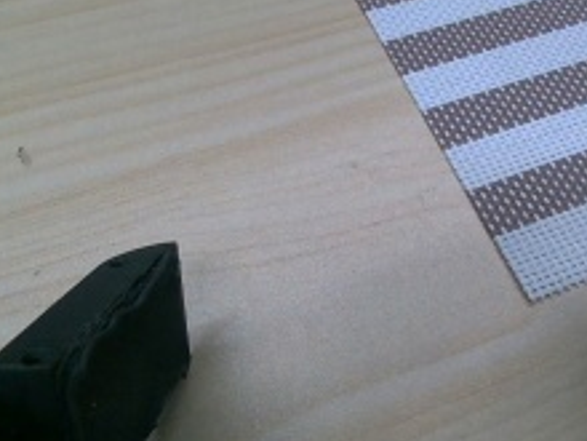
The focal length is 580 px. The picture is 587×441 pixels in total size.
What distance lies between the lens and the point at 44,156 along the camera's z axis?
132mm

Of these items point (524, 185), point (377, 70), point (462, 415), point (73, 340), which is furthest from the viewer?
point (377, 70)

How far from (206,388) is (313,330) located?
0.069 feet

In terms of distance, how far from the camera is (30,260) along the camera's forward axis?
118 millimetres

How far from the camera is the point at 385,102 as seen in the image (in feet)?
0.428

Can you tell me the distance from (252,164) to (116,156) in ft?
0.097

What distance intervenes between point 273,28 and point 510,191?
0.071m

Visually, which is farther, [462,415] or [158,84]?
[158,84]

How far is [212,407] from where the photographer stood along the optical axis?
10.0 cm

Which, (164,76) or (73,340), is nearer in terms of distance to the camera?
(73,340)

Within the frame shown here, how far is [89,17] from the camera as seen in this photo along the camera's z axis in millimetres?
153

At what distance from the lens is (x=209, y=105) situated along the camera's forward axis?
0.135 meters

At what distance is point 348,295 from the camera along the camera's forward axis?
0.352 feet

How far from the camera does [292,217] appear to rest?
0.117 meters

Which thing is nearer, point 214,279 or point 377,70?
point 214,279

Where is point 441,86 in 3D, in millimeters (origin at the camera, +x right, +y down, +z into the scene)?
(34, -30, 131)

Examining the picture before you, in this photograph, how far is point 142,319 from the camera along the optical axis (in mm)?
80

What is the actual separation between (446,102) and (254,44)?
0.049 metres

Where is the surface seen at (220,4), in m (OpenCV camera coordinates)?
(-0.018, -0.054, 0.152)

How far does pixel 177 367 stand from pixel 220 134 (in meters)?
0.054

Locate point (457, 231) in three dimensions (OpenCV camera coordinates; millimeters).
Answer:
(33, 2, 112)

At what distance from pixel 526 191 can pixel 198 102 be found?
0.075 metres

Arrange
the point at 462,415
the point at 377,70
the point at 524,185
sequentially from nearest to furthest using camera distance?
1. the point at 462,415
2. the point at 524,185
3. the point at 377,70
